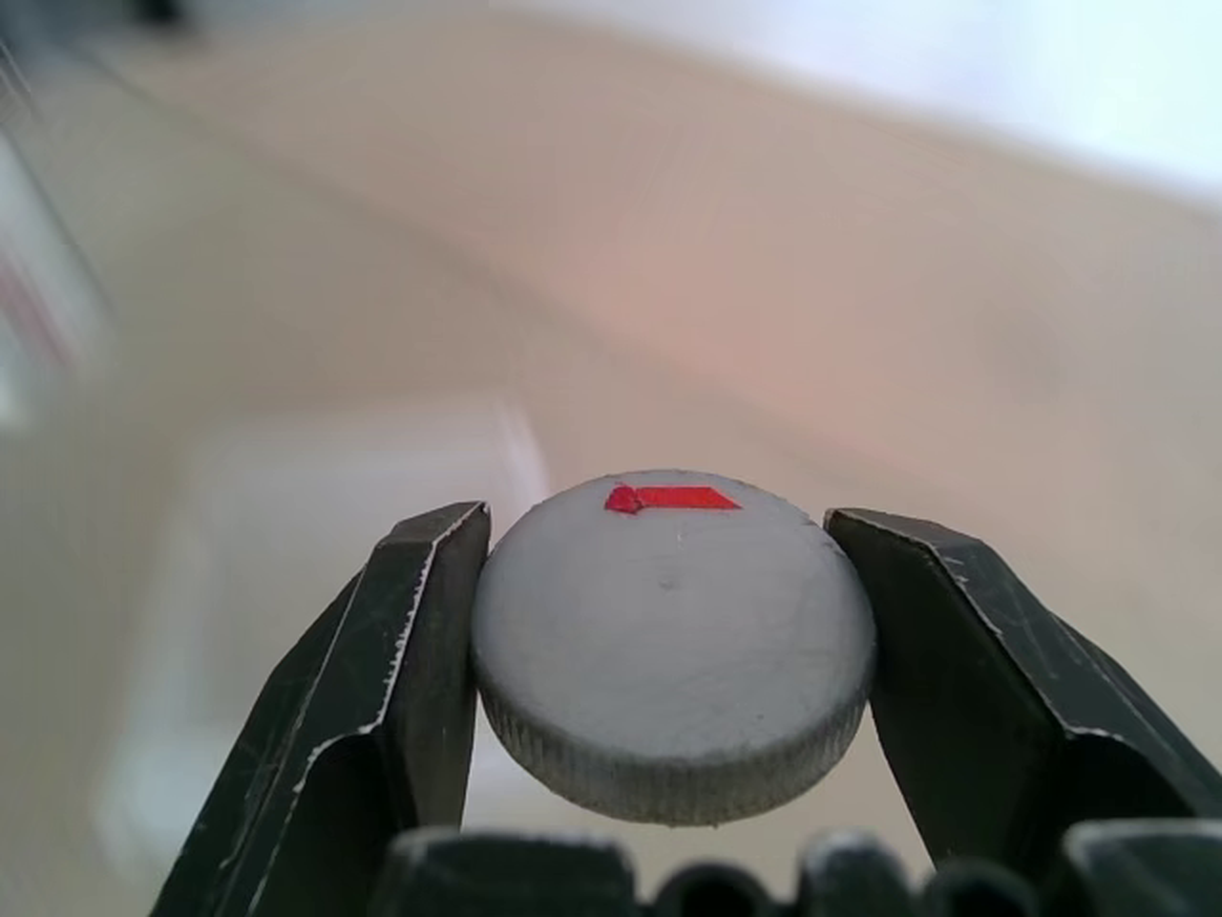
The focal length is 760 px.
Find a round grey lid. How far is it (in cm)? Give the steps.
Position in the image: (671, 640)
Edge pixels: (471, 630), (873, 664)
Size in pixels = √((873 - 471)² + (664 - 630)²) = 403 px
Physical size ≈ 4.4 cm
Distance = focal length · physical size / size in pixels = 760 · 4.4 / 403 = 8.3 cm
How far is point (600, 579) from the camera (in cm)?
8.8
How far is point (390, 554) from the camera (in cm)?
7.7
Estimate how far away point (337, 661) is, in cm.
6.4
